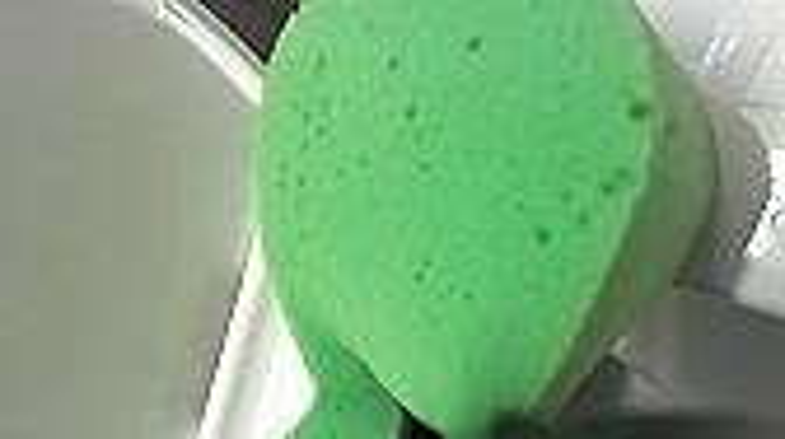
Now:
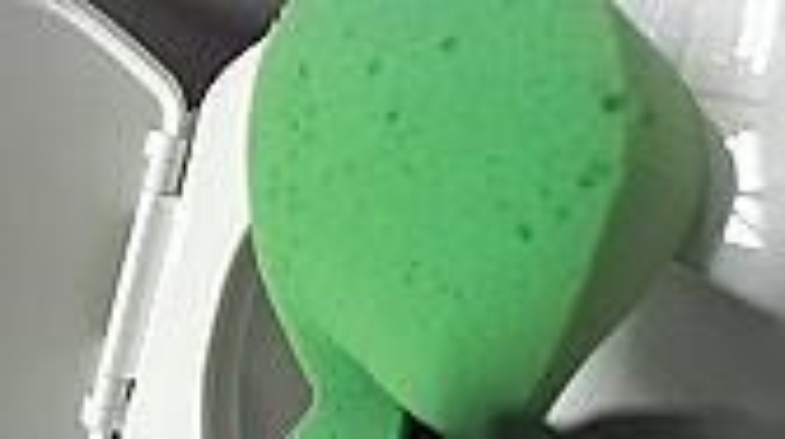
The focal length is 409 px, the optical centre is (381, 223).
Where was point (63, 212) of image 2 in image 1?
[162, 273]
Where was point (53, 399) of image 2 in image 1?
out of view
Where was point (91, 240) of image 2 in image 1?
[191, 306]
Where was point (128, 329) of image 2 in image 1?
[229, 417]
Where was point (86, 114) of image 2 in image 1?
[195, 154]
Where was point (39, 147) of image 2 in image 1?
[140, 195]
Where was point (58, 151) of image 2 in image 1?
[160, 200]
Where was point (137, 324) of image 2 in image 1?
[241, 413]
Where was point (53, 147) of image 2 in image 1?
[156, 194]
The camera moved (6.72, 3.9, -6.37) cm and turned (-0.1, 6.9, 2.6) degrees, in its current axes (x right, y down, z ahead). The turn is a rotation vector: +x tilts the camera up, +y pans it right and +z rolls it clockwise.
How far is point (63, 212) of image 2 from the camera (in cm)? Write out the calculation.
Same point in image 1: (162, 273)
Lens distortion: small
Without the rotation = (162, 273) rotated by (0.1, -6.9, -2.6) degrees = (97, 288)
Disparity in y = 288 − 212 = 76 px
Pixels from centre = 288 − 223 = 65 px
Depth = (focal length × move down − pixels from centre × move ahead) ÷ disparity = (409 × 3.9 − 65 × (-6.37)) ÷ 76 = (1595.1 − (-414.05)) ÷ 76 = 2009.15 ÷ 76 = 26.4 cm
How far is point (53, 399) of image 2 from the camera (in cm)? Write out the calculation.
Same point in image 1: out of view, so can't triangulate
Depth by eye ≈ 27.2 cm
